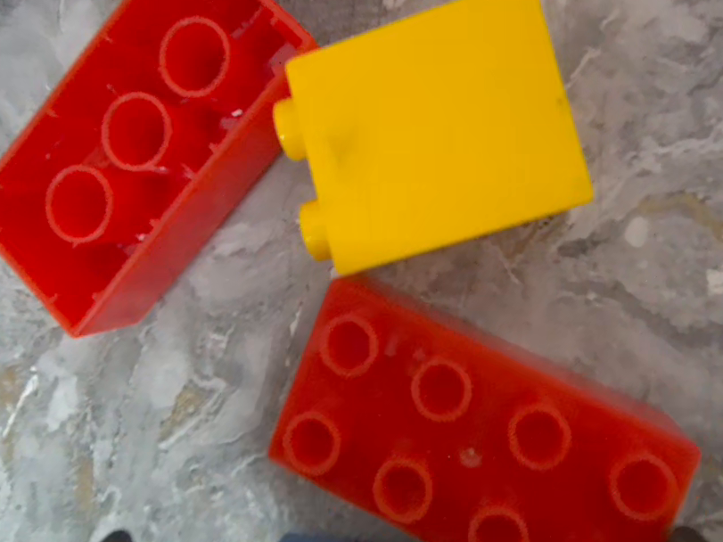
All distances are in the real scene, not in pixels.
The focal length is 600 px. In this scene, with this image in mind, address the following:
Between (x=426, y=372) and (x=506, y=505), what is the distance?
0.023 metres

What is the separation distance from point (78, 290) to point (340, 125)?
5.8 cm

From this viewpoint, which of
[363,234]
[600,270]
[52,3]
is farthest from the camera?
[52,3]

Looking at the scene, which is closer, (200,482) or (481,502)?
(481,502)

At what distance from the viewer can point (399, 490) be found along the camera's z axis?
0.101 meters

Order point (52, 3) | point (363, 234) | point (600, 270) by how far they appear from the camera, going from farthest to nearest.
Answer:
point (52, 3), point (600, 270), point (363, 234)

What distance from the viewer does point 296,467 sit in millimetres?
102

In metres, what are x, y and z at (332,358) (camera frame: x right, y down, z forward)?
(-0.005, 0.013, 0.099)

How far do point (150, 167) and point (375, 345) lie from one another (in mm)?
49

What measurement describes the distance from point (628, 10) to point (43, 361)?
0.139 m

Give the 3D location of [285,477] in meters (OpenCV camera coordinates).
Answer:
(-0.015, 0.039, 0.126)

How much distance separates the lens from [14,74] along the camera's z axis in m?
0.136

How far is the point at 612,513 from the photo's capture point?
9.4cm

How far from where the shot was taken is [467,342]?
9.8cm

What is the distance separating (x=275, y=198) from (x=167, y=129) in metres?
0.026

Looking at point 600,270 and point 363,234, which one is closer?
point 363,234

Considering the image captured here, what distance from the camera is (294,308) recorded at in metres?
0.124

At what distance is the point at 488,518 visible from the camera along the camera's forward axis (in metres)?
0.098

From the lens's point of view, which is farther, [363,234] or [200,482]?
[200,482]

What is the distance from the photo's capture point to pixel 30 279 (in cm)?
10.9

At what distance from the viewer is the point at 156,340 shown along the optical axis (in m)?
0.131

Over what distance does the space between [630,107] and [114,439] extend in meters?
0.123

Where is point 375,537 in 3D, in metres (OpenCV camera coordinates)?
(0.003, 0.049, 0.122)
